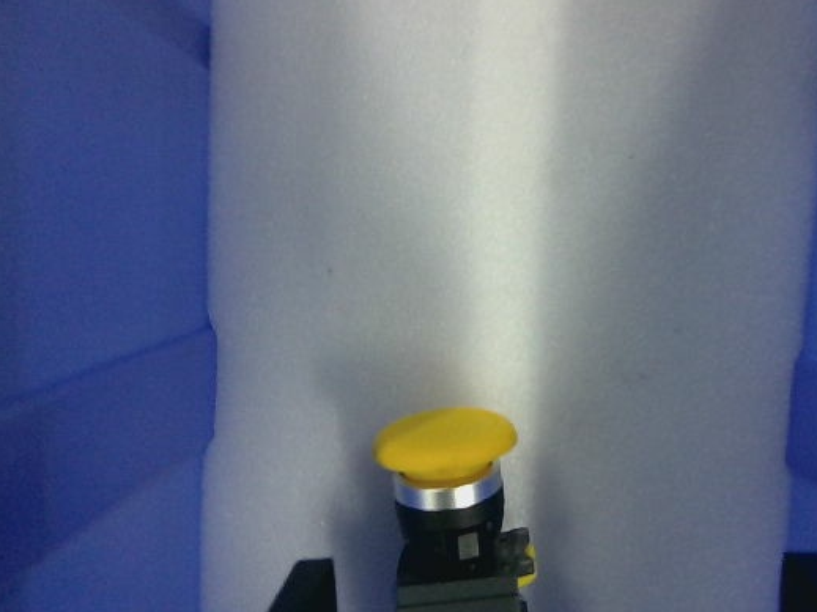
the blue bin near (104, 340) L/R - Left
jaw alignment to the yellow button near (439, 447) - Left: 2.8 cm, up: 1.8 cm
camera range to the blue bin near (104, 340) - 15.2 cm
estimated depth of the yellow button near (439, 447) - 19.0 cm
